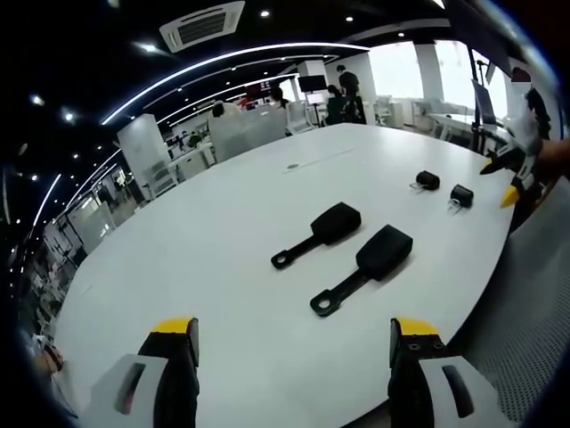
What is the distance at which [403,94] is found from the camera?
3065 millimetres

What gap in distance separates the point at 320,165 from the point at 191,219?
41.8cm

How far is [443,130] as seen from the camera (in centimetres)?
152.5

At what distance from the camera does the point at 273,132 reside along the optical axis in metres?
1.128

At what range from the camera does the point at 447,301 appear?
0.160 m

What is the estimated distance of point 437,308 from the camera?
0.160 m

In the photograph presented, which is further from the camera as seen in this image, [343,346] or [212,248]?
[212,248]

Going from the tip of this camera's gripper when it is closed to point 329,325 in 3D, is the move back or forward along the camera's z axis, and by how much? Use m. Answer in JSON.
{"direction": "forward", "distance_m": 0.076}

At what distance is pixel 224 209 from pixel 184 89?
21.203 ft

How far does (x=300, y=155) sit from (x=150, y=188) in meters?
3.104

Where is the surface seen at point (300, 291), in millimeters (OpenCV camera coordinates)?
(8, 80, 237)

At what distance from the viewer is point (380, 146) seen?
60.2 centimetres

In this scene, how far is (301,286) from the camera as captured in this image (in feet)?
0.794

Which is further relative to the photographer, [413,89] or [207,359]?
[413,89]

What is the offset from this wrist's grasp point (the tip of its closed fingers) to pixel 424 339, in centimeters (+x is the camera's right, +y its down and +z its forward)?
(6.2, -0.3, -4.9)

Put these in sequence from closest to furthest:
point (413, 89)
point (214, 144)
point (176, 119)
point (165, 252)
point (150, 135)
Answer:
point (165, 252), point (214, 144), point (413, 89), point (150, 135), point (176, 119)

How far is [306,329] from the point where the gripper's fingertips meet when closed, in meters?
0.096

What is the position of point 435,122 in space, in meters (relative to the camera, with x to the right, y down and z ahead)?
(1.903, -1.437, 1.708)

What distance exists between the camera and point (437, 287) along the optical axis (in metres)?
0.179

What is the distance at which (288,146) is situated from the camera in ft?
2.782

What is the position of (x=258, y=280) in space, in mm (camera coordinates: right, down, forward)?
(-52, 75, 267)

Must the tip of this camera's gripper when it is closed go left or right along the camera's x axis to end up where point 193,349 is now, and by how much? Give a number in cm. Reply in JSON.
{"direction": "left", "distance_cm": 5.6}

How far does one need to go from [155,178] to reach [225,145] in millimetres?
2415

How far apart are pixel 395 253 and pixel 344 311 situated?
0.310ft

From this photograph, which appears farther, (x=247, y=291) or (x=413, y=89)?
(x=413, y=89)

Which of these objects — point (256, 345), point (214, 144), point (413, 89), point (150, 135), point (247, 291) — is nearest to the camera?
point (256, 345)

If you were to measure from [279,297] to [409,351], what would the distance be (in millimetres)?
192
